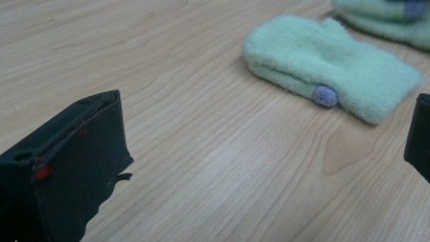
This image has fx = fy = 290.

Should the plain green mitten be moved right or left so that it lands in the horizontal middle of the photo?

left

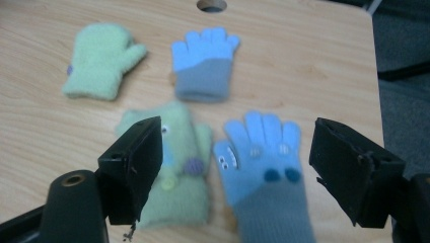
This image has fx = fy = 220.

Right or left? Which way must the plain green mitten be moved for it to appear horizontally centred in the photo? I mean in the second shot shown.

right

